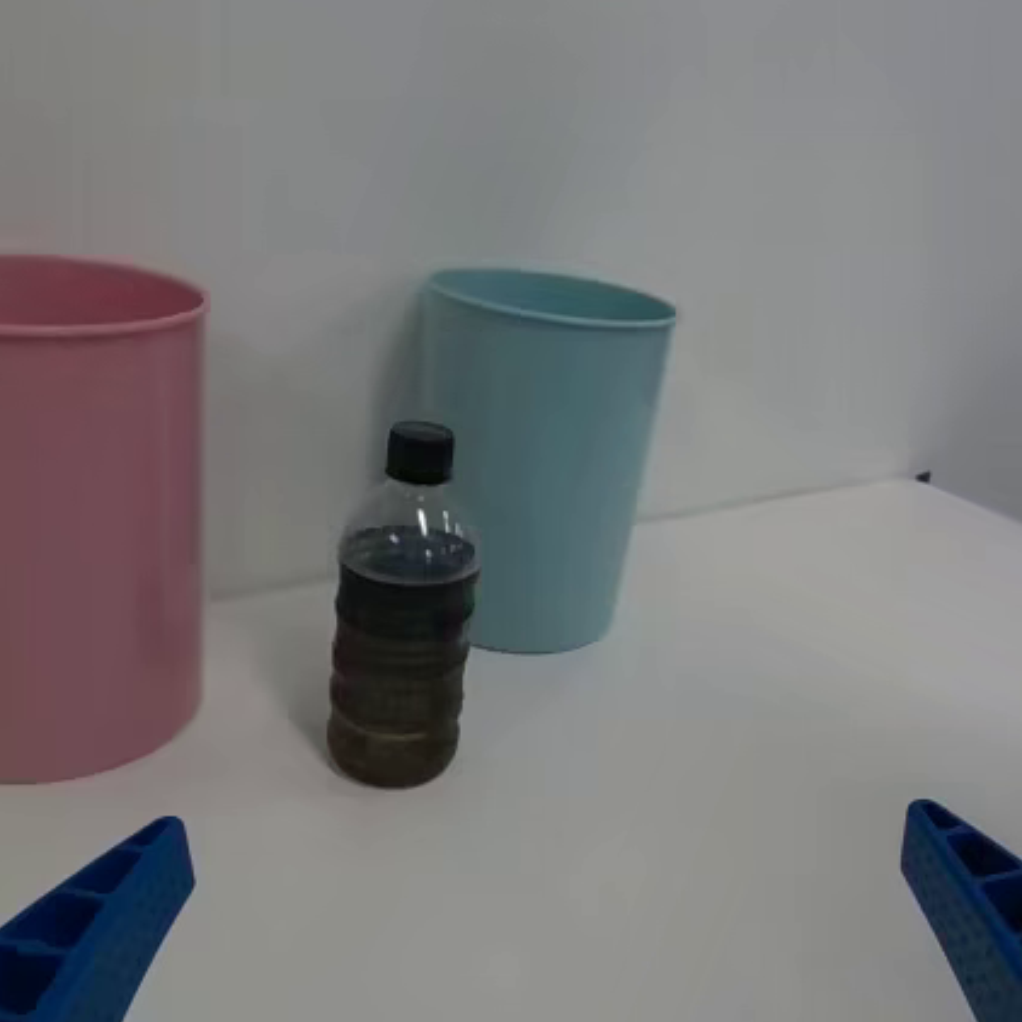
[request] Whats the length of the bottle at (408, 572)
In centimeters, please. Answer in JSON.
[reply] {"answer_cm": 18.6}
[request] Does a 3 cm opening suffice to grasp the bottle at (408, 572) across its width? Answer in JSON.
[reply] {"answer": false}
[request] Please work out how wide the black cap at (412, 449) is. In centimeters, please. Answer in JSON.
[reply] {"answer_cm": 3.0}
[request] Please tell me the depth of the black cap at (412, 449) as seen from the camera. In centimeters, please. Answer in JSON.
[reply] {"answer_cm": 42.9}
